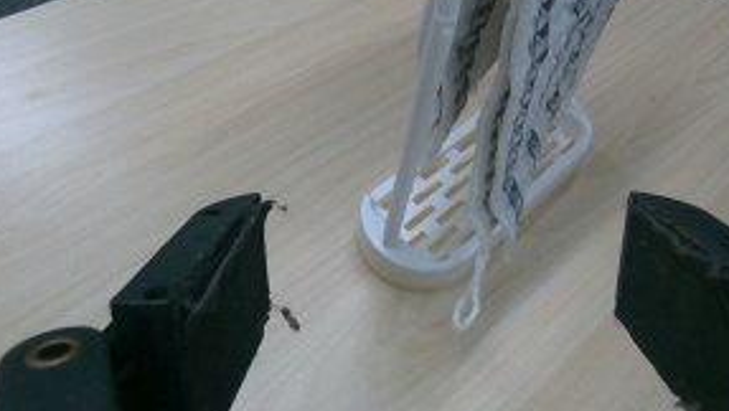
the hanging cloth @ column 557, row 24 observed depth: 181 mm.
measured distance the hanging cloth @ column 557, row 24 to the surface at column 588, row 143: 154 mm.
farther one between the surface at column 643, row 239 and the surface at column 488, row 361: The surface at column 488, row 361.
